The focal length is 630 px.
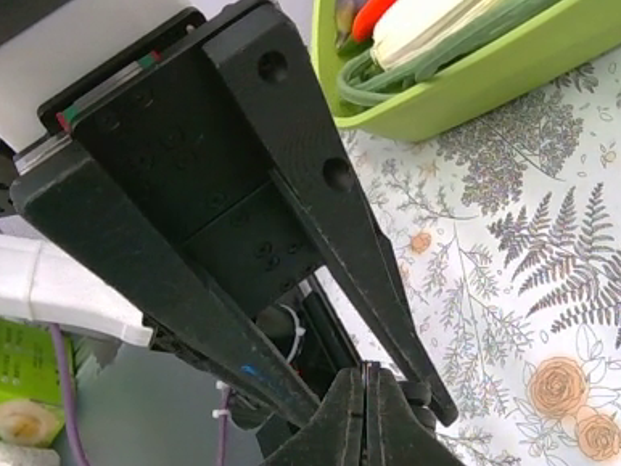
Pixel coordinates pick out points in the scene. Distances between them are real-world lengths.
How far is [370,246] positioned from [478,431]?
28.3 cm

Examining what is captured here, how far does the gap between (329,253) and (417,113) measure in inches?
13.16

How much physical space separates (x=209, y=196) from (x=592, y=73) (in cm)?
36.4

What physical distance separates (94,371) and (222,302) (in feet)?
2.566

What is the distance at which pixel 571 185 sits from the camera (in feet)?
1.401

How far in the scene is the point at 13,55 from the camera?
0.504 ft

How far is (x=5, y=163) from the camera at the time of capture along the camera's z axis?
0.845 ft

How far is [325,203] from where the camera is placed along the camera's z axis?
0.173 metres

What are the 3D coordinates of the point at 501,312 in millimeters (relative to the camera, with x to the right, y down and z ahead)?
(134, 56, 431)

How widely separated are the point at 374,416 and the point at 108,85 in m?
0.107

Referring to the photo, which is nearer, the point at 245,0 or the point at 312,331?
the point at 245,0

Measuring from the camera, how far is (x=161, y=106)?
16.7cm

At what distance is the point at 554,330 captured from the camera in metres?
0.396

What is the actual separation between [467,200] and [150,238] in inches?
14.46

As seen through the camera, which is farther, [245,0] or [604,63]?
[604,63]

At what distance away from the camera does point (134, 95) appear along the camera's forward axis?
0.532ft

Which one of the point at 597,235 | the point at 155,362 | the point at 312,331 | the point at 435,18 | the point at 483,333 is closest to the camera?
the point at 597,235

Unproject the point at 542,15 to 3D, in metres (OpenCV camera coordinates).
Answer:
(0.145, -0.135, 0.394)

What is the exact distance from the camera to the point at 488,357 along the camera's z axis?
42.5cm

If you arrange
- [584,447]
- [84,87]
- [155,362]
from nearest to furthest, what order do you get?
[84,87], [584,447], [155,362]

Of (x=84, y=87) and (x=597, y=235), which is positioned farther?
(x=597, y=235)

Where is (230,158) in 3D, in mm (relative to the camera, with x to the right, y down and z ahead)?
(-22, -21, 184)

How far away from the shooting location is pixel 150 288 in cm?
16.7
